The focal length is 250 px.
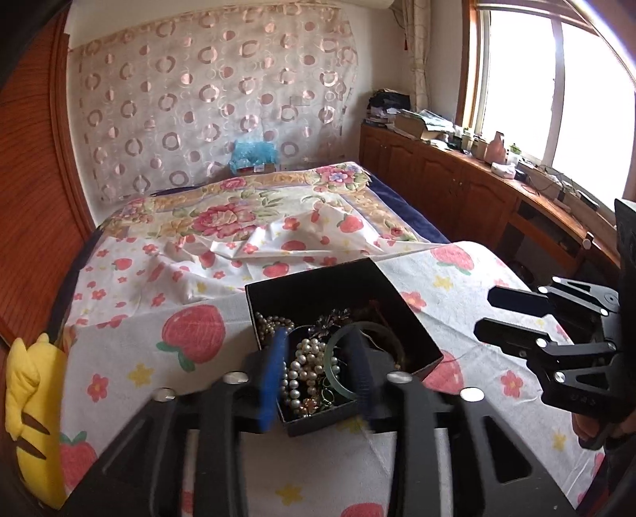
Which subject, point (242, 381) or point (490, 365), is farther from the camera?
point (490, 365)

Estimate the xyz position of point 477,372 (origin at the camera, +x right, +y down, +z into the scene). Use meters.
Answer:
(0.170, 0.109, 0.203)

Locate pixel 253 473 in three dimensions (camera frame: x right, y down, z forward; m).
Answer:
(-0.050, 0.158, 0.137)

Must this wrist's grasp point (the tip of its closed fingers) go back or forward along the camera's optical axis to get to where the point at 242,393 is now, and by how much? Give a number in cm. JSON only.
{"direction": "back", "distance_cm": 6.0}

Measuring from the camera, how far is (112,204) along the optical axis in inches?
56.99

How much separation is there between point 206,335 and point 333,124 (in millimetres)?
2067

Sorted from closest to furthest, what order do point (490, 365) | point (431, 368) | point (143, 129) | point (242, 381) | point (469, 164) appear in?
point (242, 381), point (431, 368), point (490, 365), point (469, 164), point (143, 129)

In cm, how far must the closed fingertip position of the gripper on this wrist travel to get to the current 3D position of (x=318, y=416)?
5.8

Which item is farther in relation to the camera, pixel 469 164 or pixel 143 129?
pixel 143 129

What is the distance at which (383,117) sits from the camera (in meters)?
1.717

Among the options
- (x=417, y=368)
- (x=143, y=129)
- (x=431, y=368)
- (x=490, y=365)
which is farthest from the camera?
(x=143, y=129)

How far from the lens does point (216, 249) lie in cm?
75.4

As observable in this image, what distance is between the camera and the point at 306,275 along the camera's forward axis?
22.8cm

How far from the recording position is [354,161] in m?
2.123

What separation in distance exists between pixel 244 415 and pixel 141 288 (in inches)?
27.00

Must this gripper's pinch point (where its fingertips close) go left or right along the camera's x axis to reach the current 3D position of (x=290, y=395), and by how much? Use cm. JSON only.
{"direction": "left", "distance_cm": 2.1}

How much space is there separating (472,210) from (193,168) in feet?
6.507

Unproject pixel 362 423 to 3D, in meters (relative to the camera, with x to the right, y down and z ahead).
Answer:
(0.038, 0.129, 0.175)

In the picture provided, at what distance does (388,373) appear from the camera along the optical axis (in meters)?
0.082

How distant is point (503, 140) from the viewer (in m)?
1.012

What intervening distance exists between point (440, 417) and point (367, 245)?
2.162 ft

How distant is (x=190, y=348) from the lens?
8.64 inches

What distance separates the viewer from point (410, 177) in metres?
1.598

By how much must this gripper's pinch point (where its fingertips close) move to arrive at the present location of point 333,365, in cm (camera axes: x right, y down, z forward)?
(1.4, 4.6, 6.6)

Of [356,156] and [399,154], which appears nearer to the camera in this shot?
[399,154]

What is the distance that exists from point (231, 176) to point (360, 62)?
1492 mm

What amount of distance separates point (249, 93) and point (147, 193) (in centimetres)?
113.5
